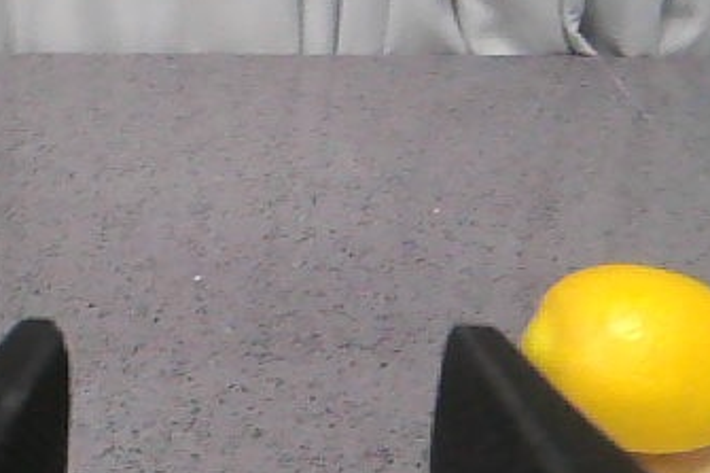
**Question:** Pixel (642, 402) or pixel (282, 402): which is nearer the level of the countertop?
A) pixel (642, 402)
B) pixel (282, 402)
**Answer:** B) pixel (282, 402)

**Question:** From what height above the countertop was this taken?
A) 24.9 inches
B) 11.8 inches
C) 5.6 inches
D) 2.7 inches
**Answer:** B) 11.8 inches

